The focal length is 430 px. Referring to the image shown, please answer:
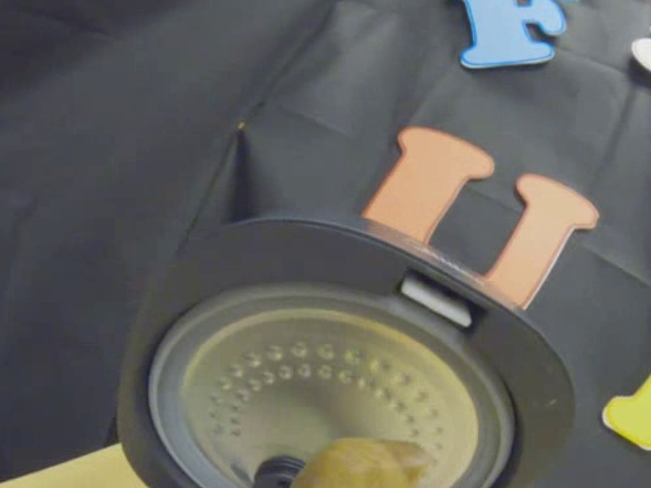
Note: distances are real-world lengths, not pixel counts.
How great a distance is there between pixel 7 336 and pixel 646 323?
108.1 cm

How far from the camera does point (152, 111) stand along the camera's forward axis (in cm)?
68.9

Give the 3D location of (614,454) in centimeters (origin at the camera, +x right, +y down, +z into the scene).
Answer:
(40.6, 28.3, 42.0)

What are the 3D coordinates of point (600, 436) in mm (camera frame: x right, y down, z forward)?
(383, 259, 441)

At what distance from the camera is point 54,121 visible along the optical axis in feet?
2.055

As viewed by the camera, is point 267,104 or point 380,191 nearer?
point 380,191

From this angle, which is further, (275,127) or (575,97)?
(275,127)

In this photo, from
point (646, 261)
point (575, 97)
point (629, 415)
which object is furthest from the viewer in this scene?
point (575, 97)

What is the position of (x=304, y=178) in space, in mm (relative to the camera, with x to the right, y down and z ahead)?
(-34, -131, 745)

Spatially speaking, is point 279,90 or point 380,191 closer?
point 380,191

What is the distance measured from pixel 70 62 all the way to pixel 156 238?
428 mm

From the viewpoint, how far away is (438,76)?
29.18 inches

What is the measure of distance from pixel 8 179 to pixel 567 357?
952 millimetres

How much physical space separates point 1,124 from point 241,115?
1.501ft

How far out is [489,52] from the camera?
716 mm

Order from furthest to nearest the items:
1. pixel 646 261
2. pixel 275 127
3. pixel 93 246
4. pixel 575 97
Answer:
pixel 275 127
pixel 93 246
pixel 575 97
pixel 646 261

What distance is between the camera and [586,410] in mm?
465

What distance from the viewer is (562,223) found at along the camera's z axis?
56.8 cm

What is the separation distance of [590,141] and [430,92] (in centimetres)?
29.2

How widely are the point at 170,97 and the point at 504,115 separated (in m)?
0.557

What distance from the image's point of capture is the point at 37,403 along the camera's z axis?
68.9 centimetres

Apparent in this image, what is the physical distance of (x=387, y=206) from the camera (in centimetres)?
68.9

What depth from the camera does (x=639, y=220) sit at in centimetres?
51.5
